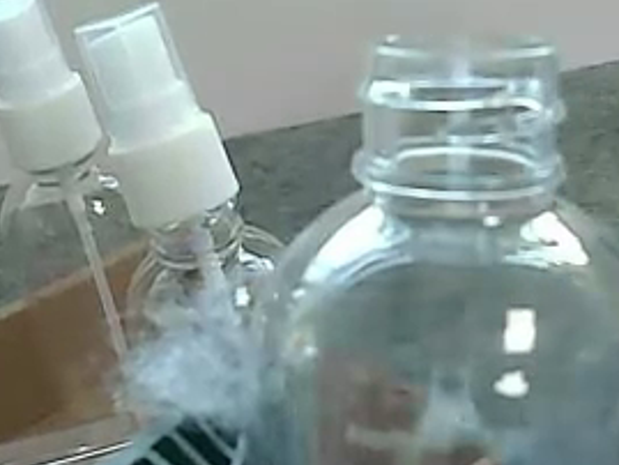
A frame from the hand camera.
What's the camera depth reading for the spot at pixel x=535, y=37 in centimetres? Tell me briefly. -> Roughly 47.1 centimetres.
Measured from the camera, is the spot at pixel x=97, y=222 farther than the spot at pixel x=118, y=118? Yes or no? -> Yes.
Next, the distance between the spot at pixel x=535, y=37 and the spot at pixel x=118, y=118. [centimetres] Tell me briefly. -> Somewhere around 31.1 centimetres.
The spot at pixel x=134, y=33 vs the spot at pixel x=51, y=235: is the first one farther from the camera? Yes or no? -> No.
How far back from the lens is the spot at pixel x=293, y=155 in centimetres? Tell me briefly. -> Estimated at 45.0 centimetres.
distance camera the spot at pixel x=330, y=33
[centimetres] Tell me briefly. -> 45.8 centimetres from the camera.
